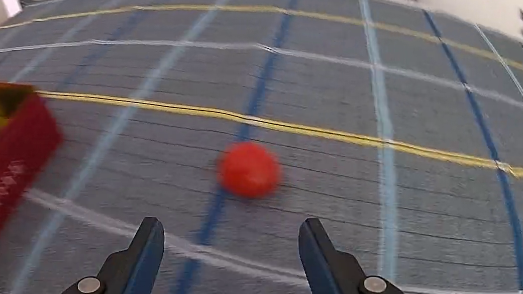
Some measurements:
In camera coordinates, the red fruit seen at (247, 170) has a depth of 17 cm.
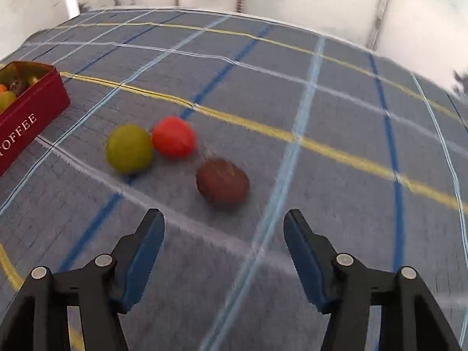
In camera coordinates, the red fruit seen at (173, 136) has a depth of 17 cm.
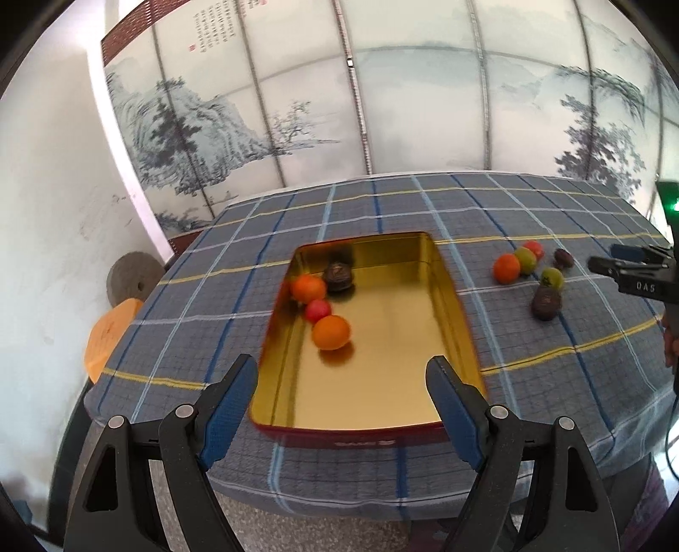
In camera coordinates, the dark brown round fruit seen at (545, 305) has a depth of 22 cm.
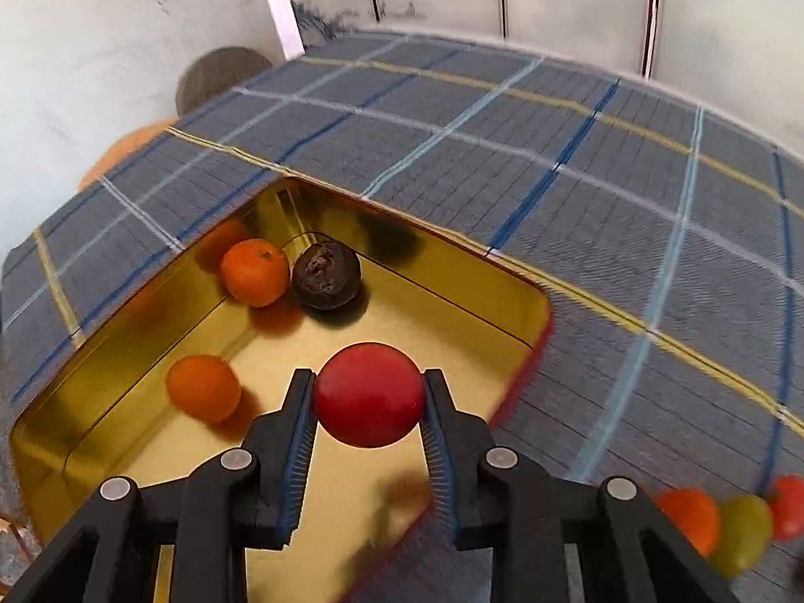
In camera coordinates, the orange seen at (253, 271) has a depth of 21 cm.
